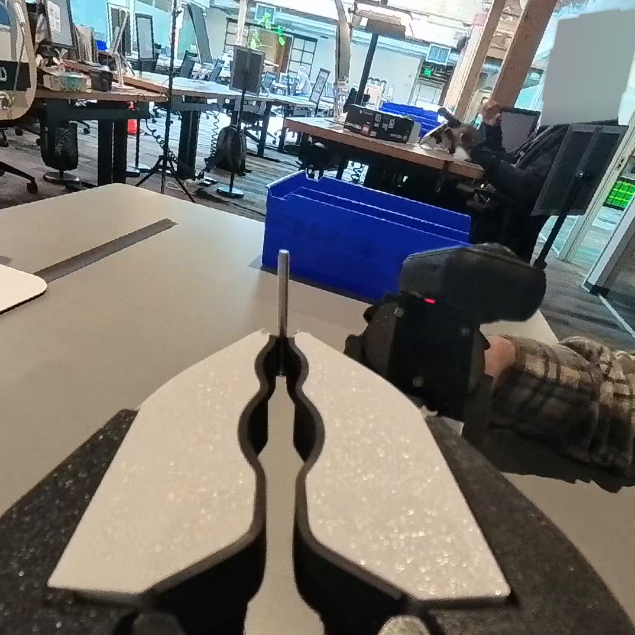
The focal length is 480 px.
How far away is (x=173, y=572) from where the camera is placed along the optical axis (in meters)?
0.060

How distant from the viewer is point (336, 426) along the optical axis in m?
0.091

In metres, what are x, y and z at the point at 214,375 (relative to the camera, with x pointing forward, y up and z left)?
(0.104, -0.014, 0.023)

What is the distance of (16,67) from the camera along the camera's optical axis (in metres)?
0.426

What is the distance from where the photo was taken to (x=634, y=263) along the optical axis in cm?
399.8

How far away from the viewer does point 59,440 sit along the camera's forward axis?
28.1 cm

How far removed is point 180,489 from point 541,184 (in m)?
2.170

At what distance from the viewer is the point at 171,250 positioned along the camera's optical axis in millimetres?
632

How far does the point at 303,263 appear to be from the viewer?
652 millimetres

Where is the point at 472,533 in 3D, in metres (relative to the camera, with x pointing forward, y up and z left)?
(0.070, -0.033, -0.023)

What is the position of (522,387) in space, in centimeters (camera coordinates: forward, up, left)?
(38.2, -5.9, -15.9)

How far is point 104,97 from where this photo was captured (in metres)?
2.456

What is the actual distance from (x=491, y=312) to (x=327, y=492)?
15.7cm

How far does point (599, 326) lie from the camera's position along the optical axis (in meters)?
3.472
